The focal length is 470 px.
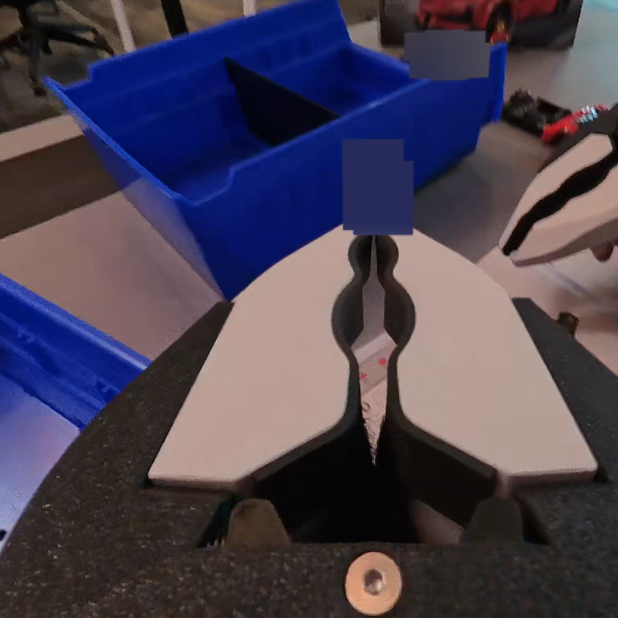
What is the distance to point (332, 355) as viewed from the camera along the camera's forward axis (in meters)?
0.085

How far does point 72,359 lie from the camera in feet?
0.693

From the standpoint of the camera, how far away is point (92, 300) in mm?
351

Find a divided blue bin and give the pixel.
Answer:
(276,133)

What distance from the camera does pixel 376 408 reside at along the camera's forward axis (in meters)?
0.264

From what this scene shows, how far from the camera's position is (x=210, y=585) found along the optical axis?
5.6cm

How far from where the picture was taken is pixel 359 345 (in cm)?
29.4

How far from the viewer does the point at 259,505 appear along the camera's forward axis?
6.5 cm

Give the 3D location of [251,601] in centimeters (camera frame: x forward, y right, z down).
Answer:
(5.4, -0.5, 3.0)

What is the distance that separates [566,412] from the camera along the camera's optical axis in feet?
0.228
